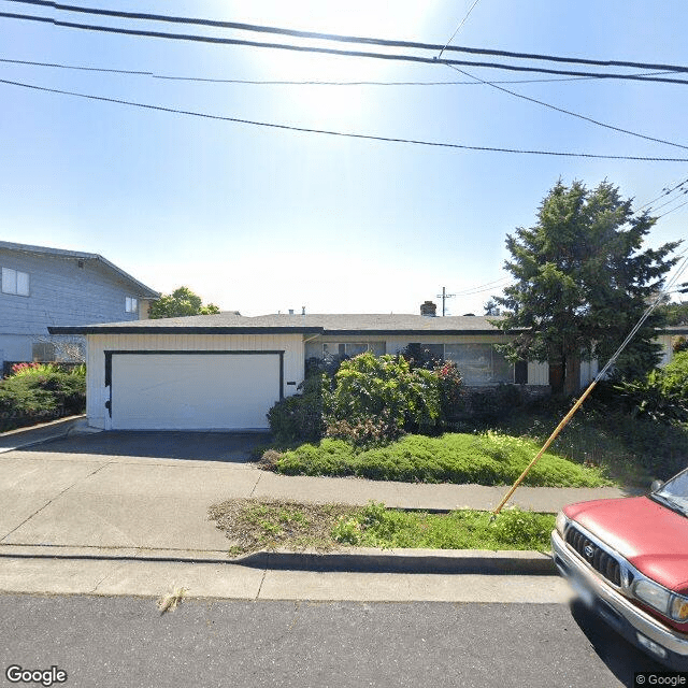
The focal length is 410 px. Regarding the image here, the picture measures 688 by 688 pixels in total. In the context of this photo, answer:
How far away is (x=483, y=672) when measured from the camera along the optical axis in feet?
9.14

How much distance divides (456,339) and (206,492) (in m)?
8.34

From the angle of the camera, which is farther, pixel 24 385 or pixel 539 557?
pixel 24 385

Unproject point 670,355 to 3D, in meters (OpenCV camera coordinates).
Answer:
(11.34, 0.39, 14.21)

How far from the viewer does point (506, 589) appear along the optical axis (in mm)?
3873

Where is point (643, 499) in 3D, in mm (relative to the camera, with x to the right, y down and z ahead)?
(2791, 1448, 3811)

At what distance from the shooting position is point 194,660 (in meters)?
2.83

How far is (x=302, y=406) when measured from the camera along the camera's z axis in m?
9.18

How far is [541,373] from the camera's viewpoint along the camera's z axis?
11898 mm

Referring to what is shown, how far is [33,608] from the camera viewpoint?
3.36 meters

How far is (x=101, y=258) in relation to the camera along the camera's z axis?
62.7 feet

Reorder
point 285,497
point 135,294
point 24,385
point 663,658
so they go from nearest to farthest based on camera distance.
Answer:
point 663,658
point 285,497
point 24,385
point 135,294

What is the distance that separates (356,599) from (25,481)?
5679 millimetres

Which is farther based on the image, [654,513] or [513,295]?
[513,295]

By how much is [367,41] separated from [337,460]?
20.0 ft

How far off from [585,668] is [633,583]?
2.33ft

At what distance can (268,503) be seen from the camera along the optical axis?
5.50 meters

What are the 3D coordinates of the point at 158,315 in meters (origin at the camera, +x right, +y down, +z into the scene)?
(-14.60, -2.24, 32.19)

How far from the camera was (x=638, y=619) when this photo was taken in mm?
2658

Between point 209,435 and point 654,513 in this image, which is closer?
point 654,513

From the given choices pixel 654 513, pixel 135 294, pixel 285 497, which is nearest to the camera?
pixel 654 513

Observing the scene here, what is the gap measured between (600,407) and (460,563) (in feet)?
25.7

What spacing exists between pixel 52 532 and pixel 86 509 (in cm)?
64
